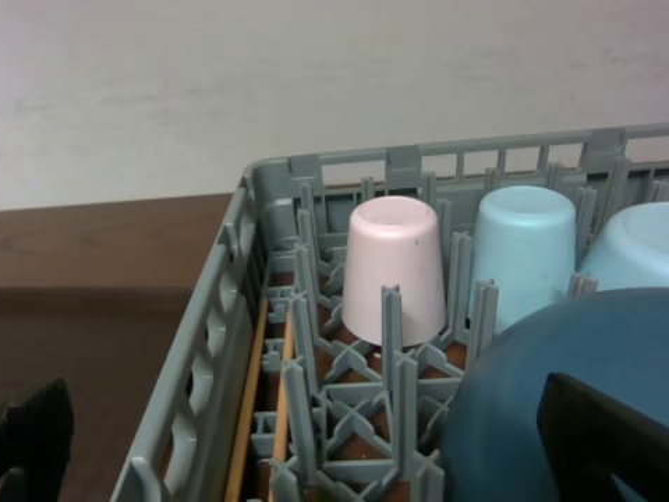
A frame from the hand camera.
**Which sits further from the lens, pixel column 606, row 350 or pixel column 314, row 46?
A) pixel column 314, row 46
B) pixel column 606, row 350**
A

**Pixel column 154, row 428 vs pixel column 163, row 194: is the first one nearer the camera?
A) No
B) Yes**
B

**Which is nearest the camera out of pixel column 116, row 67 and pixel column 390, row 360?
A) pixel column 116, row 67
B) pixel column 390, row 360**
B

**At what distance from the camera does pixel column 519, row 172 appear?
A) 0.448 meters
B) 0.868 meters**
A

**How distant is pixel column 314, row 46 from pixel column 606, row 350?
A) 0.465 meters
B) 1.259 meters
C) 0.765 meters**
A

